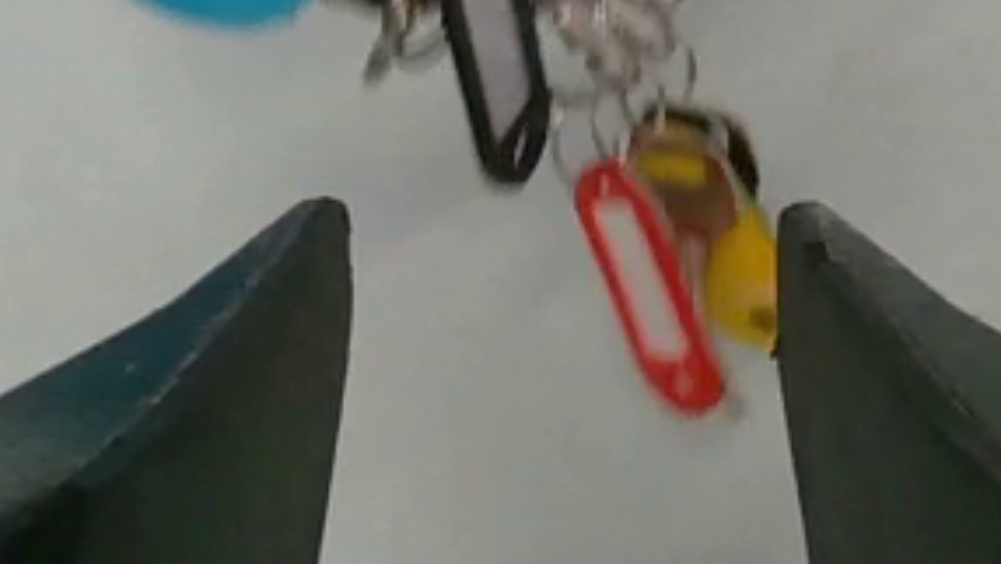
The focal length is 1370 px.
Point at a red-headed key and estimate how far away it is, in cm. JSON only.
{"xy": [628, 229], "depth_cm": 26.8}
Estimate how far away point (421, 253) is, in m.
0.298
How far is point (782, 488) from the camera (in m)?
0.279
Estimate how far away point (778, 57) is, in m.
0.324
